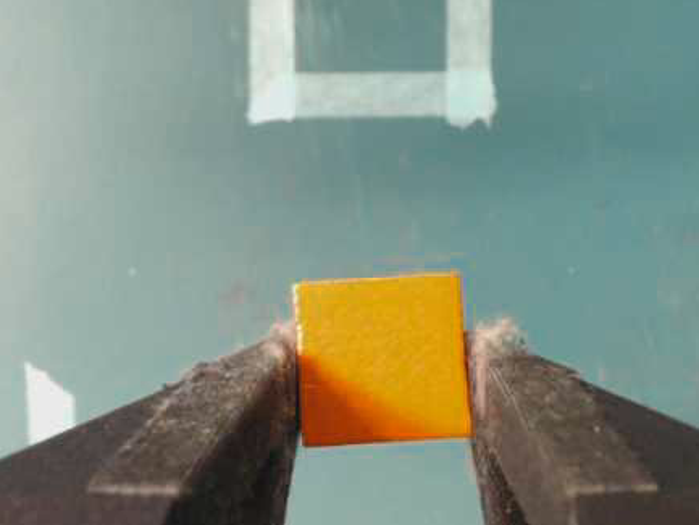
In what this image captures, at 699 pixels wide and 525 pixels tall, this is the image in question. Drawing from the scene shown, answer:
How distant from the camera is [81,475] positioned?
97 mm

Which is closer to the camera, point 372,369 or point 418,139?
point 372,369

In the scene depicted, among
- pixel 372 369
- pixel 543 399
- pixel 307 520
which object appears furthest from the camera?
pixel 307 520

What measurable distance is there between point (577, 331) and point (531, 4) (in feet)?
0.289

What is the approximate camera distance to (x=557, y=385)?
126 millimetres

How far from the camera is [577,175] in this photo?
0.913 ft

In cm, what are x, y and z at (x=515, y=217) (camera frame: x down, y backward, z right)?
(-1.2, -27.8, 4.4)

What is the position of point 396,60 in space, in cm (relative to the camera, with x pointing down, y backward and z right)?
(-5.4, -28.2, 1.2)

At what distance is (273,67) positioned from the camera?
0.282 metres

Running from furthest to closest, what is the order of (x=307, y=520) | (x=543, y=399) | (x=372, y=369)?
(x=307, y=520) > (x=372, y=369) > (x=543, y=399)

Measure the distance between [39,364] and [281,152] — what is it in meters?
0.084

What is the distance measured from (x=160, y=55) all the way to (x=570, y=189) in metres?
0.114

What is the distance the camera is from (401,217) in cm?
27.8

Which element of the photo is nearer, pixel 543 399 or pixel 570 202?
pixel 543 399

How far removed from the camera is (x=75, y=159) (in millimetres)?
281

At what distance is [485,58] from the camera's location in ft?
0.923

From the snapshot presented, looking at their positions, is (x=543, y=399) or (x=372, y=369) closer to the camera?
(x=543, y=399)

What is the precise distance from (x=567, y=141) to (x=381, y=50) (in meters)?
0.055

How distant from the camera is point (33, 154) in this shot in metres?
0.281

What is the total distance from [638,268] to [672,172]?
1.08 inches

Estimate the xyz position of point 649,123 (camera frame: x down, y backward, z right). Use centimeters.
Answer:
(-3.7, -27.9, 8.0)

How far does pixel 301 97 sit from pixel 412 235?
0.047m

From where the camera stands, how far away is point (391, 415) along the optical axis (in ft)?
0.502
